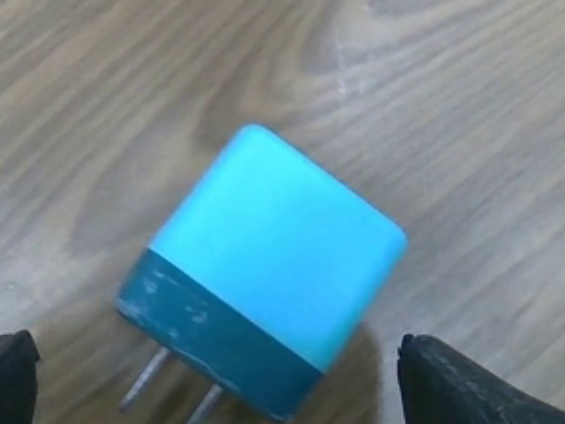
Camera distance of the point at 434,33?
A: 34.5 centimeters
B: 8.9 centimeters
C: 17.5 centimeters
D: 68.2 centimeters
C
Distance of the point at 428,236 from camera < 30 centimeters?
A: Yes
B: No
A
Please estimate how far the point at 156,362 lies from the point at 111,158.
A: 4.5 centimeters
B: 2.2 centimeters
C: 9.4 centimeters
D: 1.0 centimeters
A
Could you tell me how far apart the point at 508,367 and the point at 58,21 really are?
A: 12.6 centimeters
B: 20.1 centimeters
A
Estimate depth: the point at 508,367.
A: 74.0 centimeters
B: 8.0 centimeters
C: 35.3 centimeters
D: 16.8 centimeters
D
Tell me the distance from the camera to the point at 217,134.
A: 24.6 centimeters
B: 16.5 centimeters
B
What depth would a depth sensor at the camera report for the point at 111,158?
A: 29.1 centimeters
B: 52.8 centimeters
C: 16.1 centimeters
C
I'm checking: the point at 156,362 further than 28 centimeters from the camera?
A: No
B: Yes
A
